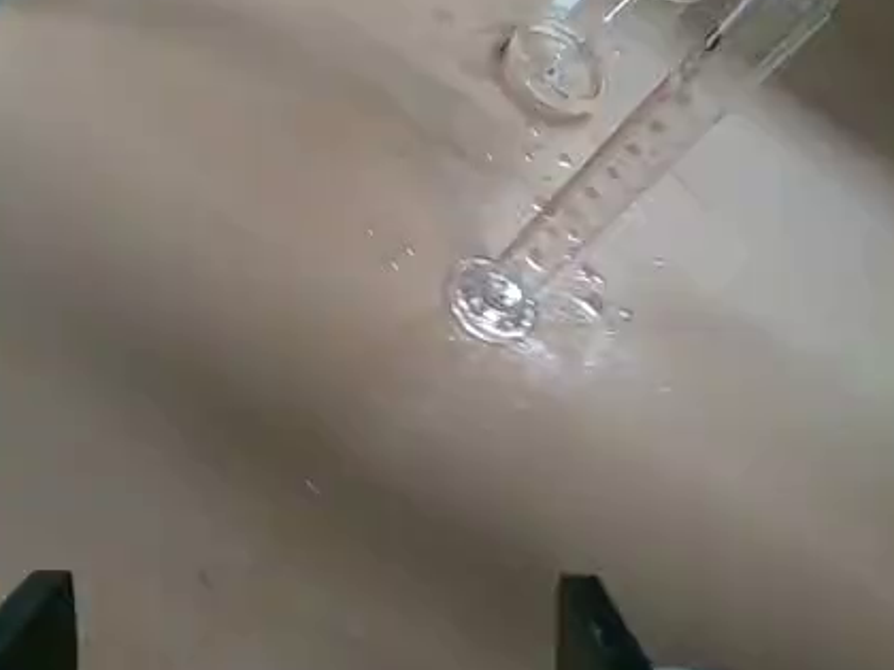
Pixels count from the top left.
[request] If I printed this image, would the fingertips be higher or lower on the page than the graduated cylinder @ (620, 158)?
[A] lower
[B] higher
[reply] A
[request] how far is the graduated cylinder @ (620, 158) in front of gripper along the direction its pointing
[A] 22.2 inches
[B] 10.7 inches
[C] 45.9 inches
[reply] B
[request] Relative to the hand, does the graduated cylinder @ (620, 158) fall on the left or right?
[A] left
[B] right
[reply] B
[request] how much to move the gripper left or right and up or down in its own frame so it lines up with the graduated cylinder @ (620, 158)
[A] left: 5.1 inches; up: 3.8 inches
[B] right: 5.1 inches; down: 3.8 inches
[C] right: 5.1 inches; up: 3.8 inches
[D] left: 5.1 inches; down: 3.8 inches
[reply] C
